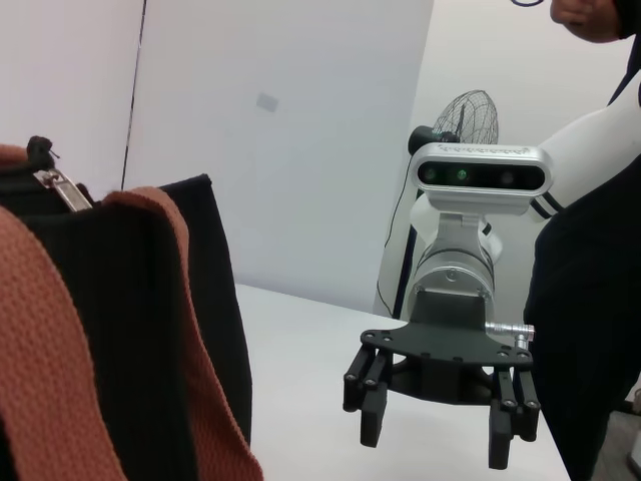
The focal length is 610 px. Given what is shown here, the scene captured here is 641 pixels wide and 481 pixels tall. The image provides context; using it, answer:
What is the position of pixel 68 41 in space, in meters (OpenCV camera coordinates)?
(-0.286, -0.236, 0.720)

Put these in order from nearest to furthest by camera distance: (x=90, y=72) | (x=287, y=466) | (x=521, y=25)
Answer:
1. (x=287, y=466)
2. (x=90, y=72)
3. (x=521, y=25)

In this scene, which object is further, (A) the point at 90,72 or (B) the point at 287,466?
(A) the point at 90,72

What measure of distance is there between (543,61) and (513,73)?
0.320 ft

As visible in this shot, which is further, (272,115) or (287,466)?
(272,115)

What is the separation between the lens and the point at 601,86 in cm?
195.9

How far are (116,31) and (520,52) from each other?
1492 mm

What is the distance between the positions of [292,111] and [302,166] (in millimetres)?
79

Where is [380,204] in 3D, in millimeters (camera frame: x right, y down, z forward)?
(95, -55, 879)

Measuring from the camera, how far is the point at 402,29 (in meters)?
0.828

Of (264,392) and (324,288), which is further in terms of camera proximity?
(324,288)

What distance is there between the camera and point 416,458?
50.0 centimetres

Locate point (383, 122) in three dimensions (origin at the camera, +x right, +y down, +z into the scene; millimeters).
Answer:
(97, -169, 855)

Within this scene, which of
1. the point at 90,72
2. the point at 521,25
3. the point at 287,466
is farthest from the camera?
the point at 521,25

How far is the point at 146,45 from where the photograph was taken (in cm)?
88.7

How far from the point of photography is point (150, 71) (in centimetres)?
89.3

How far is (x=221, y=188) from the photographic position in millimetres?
907

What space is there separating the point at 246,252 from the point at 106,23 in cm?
36.2

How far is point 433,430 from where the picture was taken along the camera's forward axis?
0.555 metres

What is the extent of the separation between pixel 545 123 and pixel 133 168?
1484mm

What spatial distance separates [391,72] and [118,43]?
14.59 inches

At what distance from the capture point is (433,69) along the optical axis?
1.990m

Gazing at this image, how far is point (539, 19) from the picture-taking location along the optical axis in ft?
6.321
